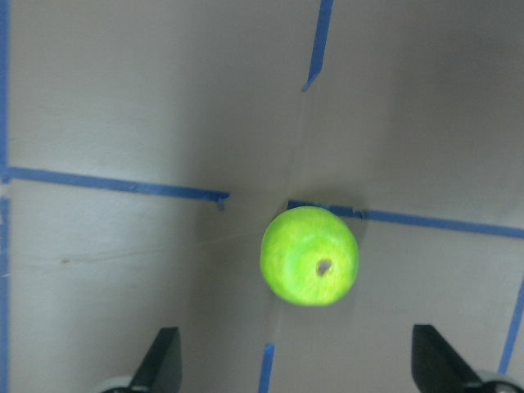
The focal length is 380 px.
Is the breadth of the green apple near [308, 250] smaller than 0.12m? yes
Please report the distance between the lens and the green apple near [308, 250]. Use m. Its depth is about 0.278m.
